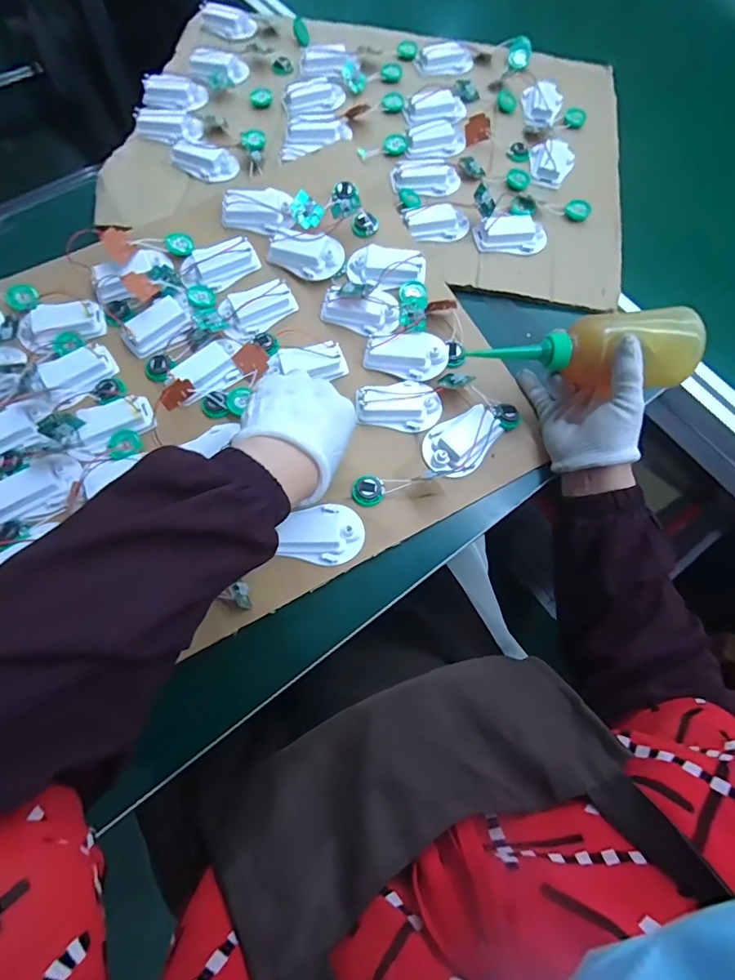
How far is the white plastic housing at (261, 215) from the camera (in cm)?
50.6
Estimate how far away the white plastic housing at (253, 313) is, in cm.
48.0
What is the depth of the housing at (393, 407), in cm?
44.9
